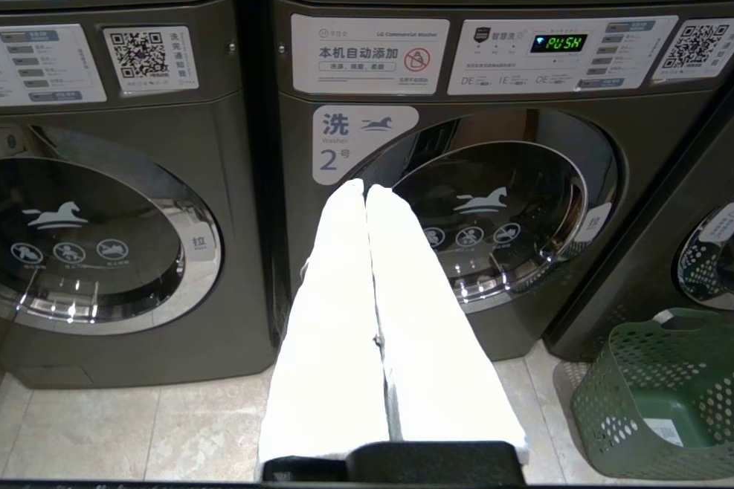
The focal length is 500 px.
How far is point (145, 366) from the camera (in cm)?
120.8
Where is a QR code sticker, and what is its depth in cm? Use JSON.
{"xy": [139, 53], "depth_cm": 60.5}
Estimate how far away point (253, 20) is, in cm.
66.4
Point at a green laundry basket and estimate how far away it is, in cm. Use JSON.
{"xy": [685, 395], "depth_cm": 126.7}
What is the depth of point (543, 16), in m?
0.592
